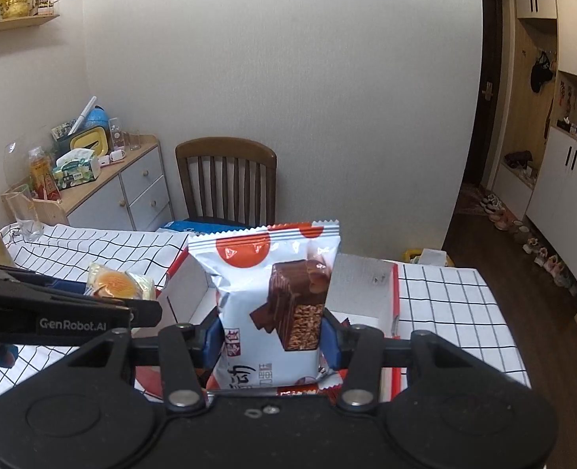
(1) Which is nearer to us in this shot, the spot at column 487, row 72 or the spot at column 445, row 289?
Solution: spot at column 445, row 289
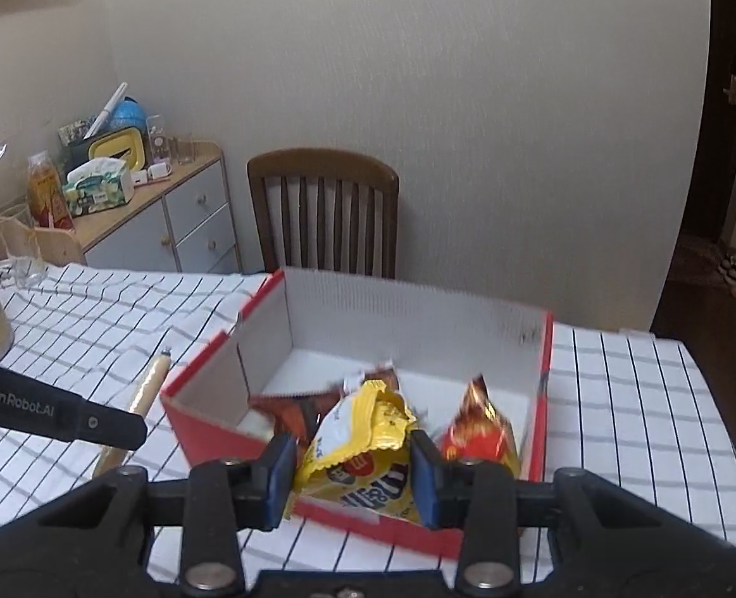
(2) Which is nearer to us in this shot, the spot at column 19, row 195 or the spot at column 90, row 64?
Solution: spot at column 19, row 195
